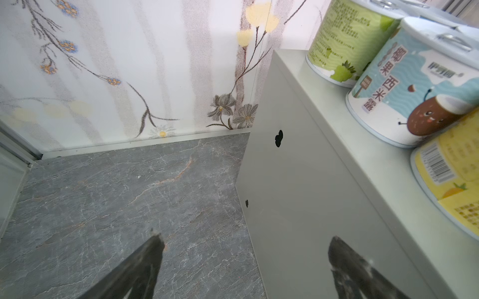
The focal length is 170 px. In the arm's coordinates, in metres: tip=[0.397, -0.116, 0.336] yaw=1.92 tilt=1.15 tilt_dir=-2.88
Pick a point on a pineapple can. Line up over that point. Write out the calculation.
Pineapple can: pixel (438, 172)
Going straight down, the gripper lands at: (214, 279)
Error right in the picture: about 0.122 m
Error up in the picture: about 0.035 m
Picture right, in the arm's axes = (cos(yaw), sin(yaw)) = (cos(1.92), sin(1.92)) = (-0.342, 0.940)
Picture up, in the arm's axes = (-sin(yaw), cos(yaw)) = (-0.940, -0.342)
Move = error right * picture right + error up * picture up = 0.122 * (-0.342, 0.940) + 0.035 * (-0.940, -0.342) = (-0.075, 0.103) m
New position = tip + move = (0.397, -0.116) + (-0.075, 0.103) = (0.322, -0.013) m
Distance to move = sqrt((-0.075)^2 + 0.103^2) = 0.127 m
Lined up before the move (within 0.02 m)? 0.127 >= 0.02, so no
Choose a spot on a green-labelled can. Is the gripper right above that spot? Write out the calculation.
Green-labelled can: pixel (360, 23)
Going straight down, the gripper lands at: (214, 279)
Error right in the picture: about 0.084 m
Error up in the picture: about 0.142 m
Picture right, in the arm's axes = (cos(yaw), sin(yaw)) = (cos(1.92), sin(1.92)) = (-0.342, 0.940)
Picture up, in the arm's axes = (-sin(yaw), cos(yaw)) = (-0.940, -0.342)
Move = error right * picture right + error up * picture up = 0.084 * (-0.342, 0.940) + 0.142 * (-0.940, -0.342) = (-0.162, 0.030) m
New position = tip + move = (0.397, -0.116) + (-0.162, 0.030) = (0.235, -0.086) m
Distance to move = sqrt((-0.162)^2 + 0.030^2) = 0.165 m
Lined up (within 0.02 m)? 0.165 >= 0.02, so no
